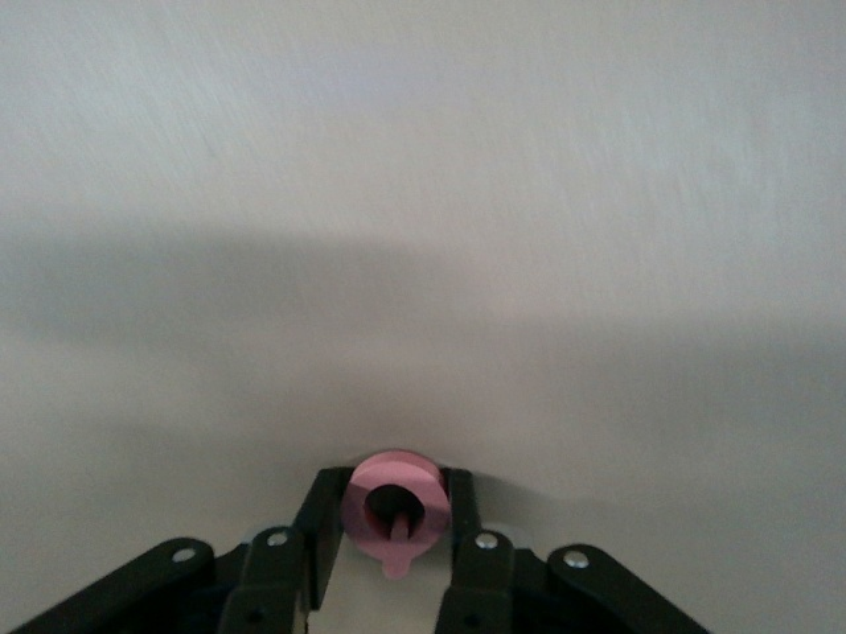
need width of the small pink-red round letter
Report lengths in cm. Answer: ~3.2cm.
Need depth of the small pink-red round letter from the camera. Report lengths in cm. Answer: ~14.5cm.
